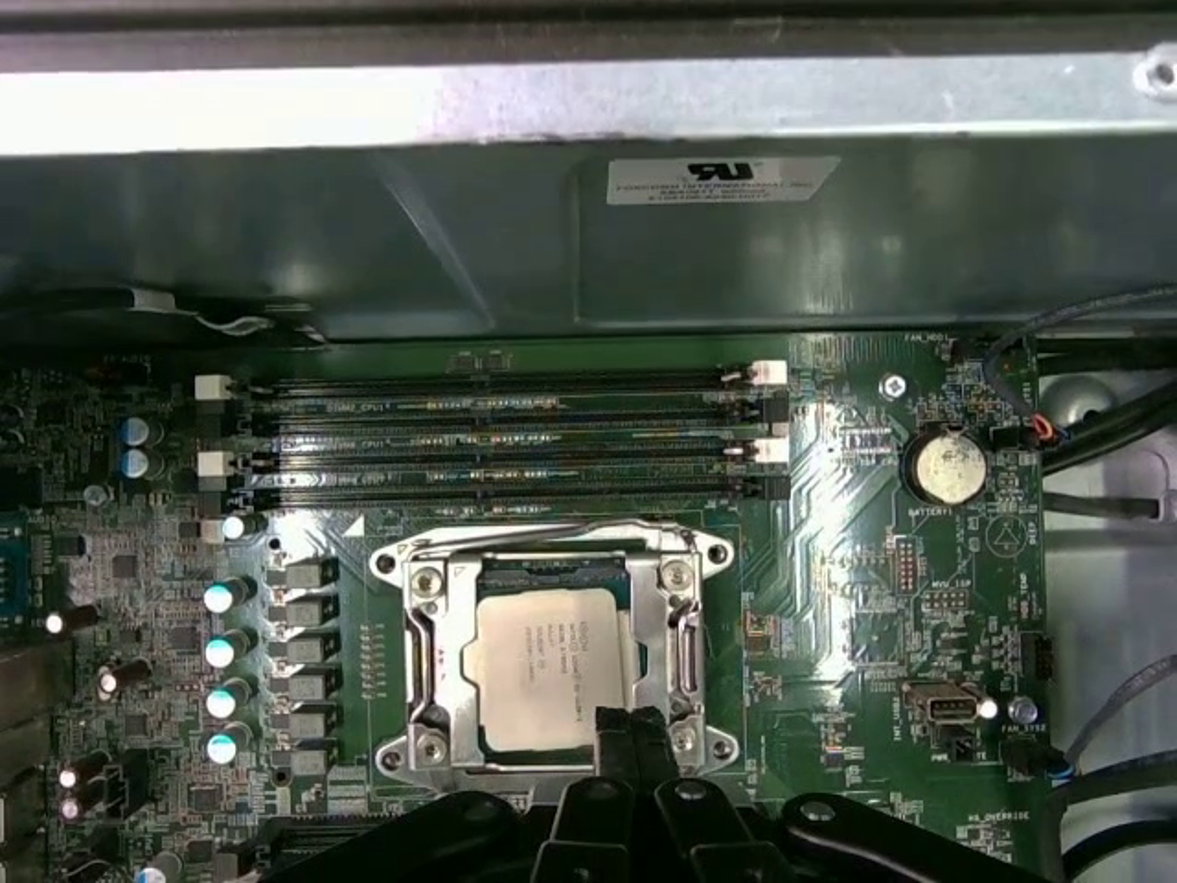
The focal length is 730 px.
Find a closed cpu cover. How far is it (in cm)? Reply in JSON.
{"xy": [666, 635], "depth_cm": 20.1}
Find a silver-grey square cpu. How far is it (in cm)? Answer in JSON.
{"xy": [563, 646], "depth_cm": 19.9}
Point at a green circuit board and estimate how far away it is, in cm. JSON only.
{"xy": [848, 554], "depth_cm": 20.9}
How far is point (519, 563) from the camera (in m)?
0.204
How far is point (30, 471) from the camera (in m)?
0.202
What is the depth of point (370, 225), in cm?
11.8
